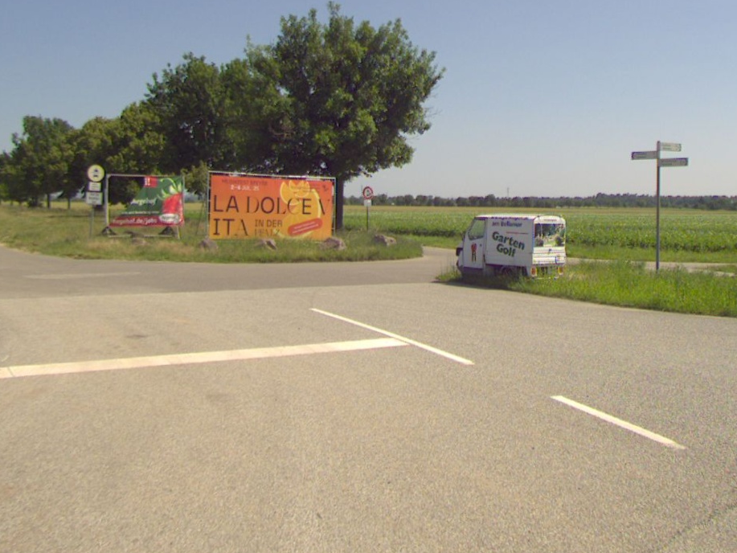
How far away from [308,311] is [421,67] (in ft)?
92.2

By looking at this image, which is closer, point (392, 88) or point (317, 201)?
point (317, 201)

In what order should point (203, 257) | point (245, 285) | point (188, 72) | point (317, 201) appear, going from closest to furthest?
point (245, 285) → point (203, 257) → point (317, 201) → point (188, 72)

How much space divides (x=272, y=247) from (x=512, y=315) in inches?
739

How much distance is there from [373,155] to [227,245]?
10787mm

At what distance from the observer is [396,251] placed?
31.1 meters

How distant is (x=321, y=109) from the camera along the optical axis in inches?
1484

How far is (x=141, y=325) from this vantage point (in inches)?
402

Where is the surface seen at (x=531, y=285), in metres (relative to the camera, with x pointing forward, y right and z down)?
(15.93, 3.25, 0.17)

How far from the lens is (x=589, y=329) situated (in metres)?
10.5

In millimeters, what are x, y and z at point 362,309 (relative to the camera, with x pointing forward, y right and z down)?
(12346, -101, 476)

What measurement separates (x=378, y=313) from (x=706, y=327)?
4.54 meters

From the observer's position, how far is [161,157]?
60954 millimetres

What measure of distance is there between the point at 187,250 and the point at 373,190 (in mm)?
11906

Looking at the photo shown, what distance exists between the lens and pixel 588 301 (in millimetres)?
14319

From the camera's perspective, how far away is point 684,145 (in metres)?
20.3

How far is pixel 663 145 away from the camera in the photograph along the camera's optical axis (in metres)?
19.7

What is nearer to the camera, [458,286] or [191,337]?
[191,337]

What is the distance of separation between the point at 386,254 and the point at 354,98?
11.2 meters

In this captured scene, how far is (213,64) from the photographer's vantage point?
2382 inches

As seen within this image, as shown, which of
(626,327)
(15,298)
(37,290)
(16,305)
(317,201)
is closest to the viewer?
(626,327)

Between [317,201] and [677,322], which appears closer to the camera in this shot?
[677,322]

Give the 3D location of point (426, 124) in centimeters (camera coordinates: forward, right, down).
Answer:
(3938, 289, -732)
